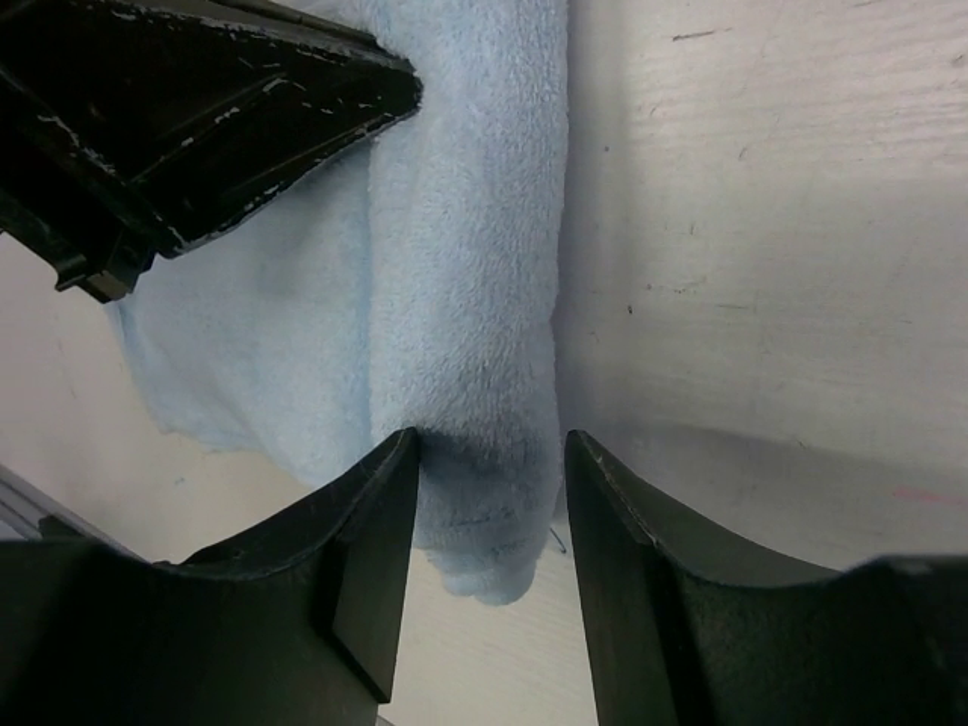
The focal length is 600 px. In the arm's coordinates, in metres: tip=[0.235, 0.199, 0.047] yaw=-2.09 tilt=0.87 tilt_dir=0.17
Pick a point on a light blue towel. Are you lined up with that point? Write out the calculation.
Light blue towel: pixel (381, 303)
Going straight down, the gripper lands at: (496, 441)
Error right in the picture ≈ -0.035 m
Error up in the picture ≈ 0.033 m
Picture right, in the arm's axes = (cos(yaw), sin(yaw)) = (cos(-2.09), sin(-2.09)) = (-0.496, -0.868)
Picture up, in the arm's axes = (-sin(yaw), cos(yaw)) = (0.868, -0.496)
Move = error right × picture right + error up × picture up = -0.035 × (-0.496, -0.868) + 0.033 × (0.868, -0.496) = (0.046, 0.014) m
Goal = tip + move = (0.235, 0.199) + (0.046, 0.014) = (0.281, 0.213) m
Length of the move = √(0.046² + 0.014²) = 0.048 m
Lined up (within 0.02 m)? 0.048 ≥ 0.02, so no
